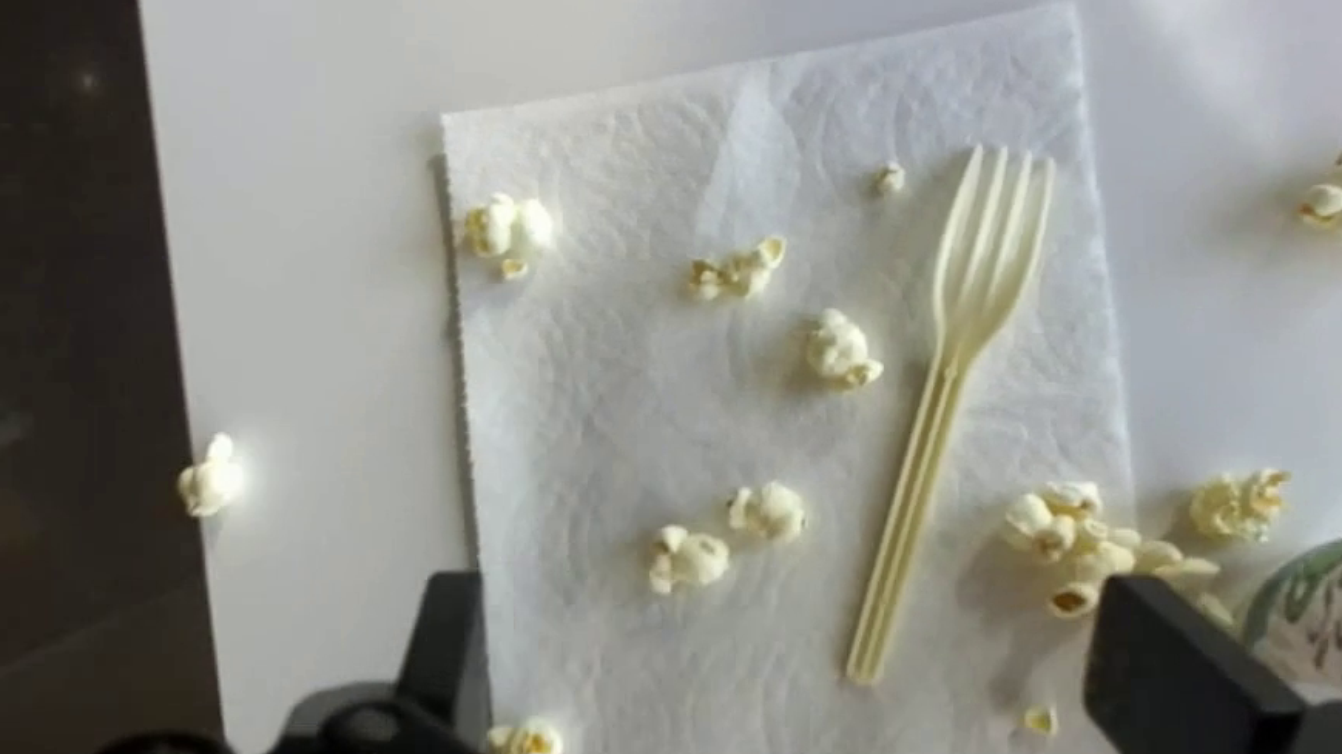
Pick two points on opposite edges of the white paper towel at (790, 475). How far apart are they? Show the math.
True size ≈ 17.9 cm
Opposite edges: (477, 508), (1126, 441)
Size in pixels = √((1126 - 477)² + (508 - 441)²) = 652 px
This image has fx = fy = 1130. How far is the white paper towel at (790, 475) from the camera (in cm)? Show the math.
Depth = focal length · true size / size in pixels = 1130 · 17.9 / 652 = 31.0 cm
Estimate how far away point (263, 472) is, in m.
0.358
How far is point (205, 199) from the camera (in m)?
0.367
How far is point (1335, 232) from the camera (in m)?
0.286
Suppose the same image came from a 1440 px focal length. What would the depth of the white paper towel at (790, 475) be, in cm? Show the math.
Depth = focal length · true size / size in pixels = 1440 · 17.9 / 652 = 39.5 cm
